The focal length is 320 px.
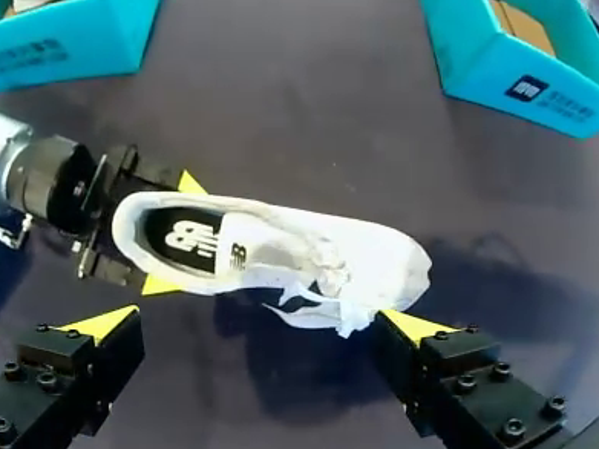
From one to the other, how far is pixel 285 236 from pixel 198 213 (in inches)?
3.26

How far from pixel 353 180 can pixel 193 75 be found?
0.227 meters

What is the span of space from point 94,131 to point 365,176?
1.070ft

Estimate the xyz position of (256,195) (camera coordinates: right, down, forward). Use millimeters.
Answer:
(-45, -30, 334)

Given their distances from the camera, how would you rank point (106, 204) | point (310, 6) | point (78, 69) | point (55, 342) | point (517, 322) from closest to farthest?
point (55, 342) → point (106, 204) → point (78, 69) → point (517, 322) → point (310, 6)

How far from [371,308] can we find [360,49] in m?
0.325

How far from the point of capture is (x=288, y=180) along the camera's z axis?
0.341m

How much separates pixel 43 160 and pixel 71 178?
27 mm

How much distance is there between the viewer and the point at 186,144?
0.331m

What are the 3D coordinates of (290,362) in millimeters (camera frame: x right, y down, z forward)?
(-6, 143, 313)

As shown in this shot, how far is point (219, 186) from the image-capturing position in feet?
1.083

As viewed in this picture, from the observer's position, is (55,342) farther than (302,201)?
No

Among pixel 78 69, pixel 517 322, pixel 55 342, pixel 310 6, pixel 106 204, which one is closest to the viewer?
pixel 55 342

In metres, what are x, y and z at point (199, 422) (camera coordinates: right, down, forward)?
(-0.099, 0.217, 0.290)

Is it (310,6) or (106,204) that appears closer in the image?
(106,204)

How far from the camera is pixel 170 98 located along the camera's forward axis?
13.25 inches

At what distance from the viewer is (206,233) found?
277 mm

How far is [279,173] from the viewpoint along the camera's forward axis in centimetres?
34.1

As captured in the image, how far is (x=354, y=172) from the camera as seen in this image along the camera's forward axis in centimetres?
35.3

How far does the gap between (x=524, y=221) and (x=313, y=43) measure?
0.383 metres

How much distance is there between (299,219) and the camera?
251 millimetres

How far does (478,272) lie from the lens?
0.358 m

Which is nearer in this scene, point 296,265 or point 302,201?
point 296,265
